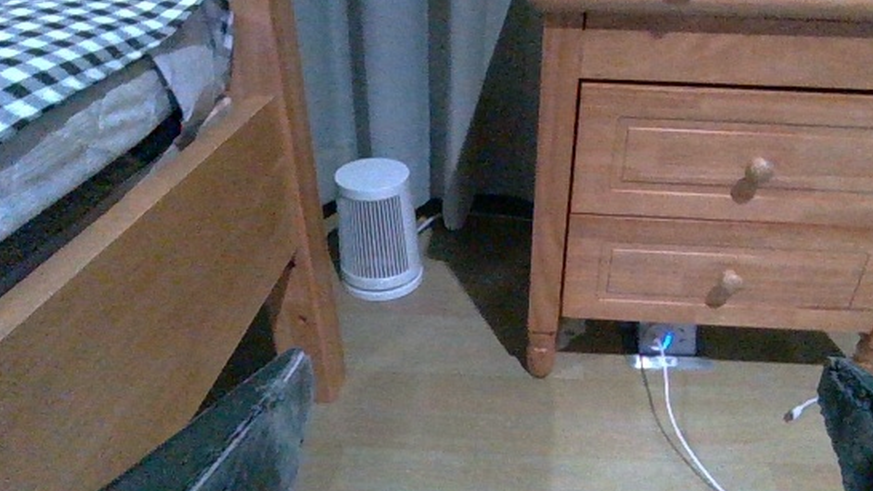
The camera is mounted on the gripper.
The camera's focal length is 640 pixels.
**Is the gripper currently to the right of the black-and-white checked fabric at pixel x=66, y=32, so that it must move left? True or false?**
True.

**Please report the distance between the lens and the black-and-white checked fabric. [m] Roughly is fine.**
0.38 m.

